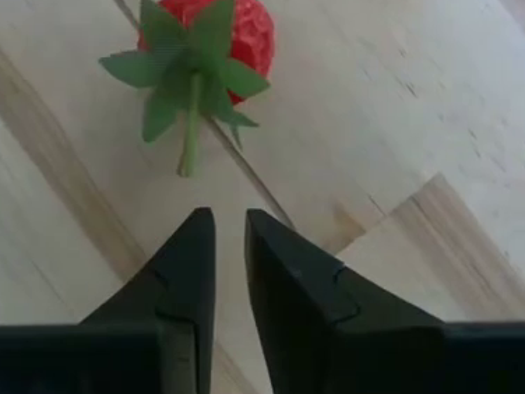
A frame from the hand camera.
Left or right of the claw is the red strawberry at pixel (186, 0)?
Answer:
left
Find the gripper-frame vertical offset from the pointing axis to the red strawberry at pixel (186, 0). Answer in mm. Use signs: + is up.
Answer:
52
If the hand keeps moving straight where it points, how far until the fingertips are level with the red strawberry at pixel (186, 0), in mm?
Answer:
10
